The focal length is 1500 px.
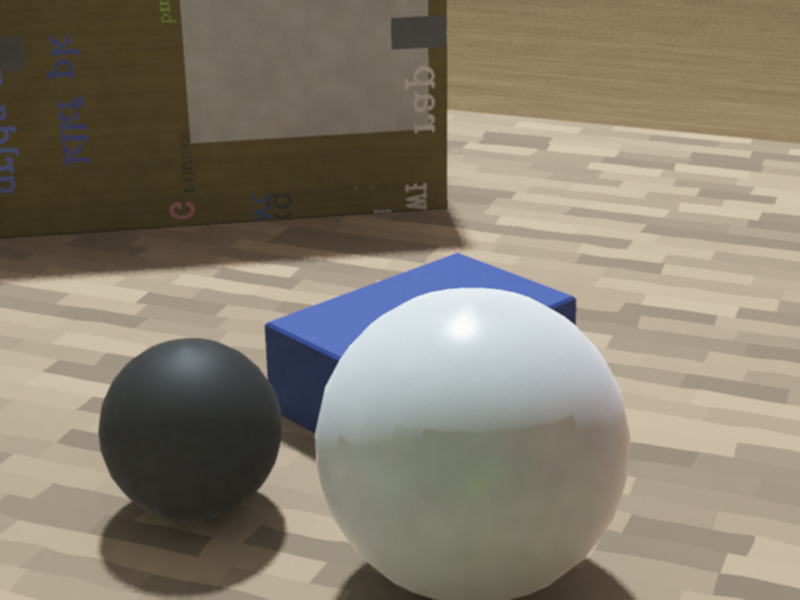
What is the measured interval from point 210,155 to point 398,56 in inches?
2.93

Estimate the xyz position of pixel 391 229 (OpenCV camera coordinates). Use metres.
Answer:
(-0.003, -0.025, 0.532)

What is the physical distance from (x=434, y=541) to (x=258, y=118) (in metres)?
0.26

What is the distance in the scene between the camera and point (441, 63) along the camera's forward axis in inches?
20.77

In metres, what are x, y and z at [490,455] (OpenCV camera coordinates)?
(0.017, 0.030, 0.287)

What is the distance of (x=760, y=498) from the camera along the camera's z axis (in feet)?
1.19

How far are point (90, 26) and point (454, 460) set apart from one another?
0.27 meters

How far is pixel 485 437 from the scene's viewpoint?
28.7 cm

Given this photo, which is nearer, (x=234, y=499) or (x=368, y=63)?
(x=234, y=499)

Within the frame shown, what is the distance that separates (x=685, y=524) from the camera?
35.2 cm

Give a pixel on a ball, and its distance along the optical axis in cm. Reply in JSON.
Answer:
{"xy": [190, 429], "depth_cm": 33.3}

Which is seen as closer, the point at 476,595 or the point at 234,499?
the point at 476,595

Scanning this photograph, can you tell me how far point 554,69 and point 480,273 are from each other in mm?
3267

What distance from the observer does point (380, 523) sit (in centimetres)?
29.7

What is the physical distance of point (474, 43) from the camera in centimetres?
387.2

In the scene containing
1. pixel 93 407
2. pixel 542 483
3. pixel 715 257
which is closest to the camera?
pixel 542 483

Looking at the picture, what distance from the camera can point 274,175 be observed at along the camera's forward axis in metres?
0.54

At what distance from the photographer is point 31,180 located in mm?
522
